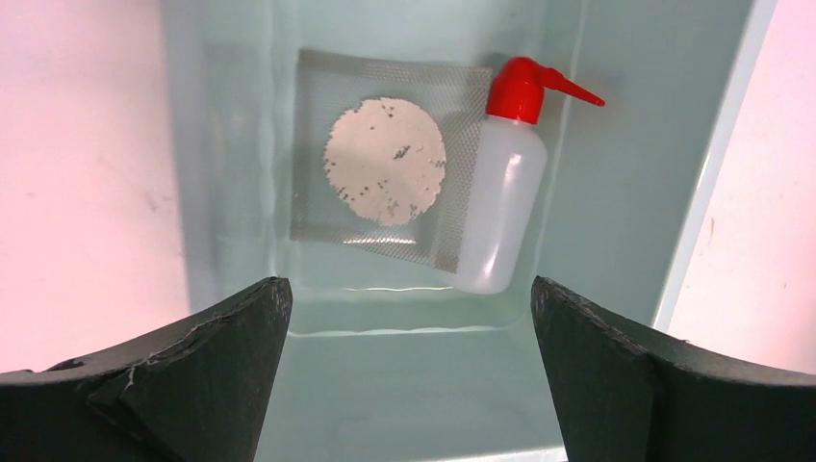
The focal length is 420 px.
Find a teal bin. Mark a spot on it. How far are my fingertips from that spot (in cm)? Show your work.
Where the fingertips would meet: pixel (409, 287), depth ≈ 14.9 cm
Teal bin: pixel (412, 380), depth ≈ 25.4 cm
Forward = object depth − fingertip depth = 25.4 − 14.9 = 10.5 cm
Right of the fingertips ≈ 0.0 cm
Down from the fingertips ≈ 7.0 cm
Straight-line distance = √(forward² + right² + down²) = √(10.5² + 0.0² + 7.0²) = 12.6 cm
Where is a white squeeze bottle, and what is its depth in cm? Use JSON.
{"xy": [511, 156], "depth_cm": 26.0}
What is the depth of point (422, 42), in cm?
27.0
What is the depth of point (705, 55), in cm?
17.0
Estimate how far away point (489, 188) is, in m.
0.26
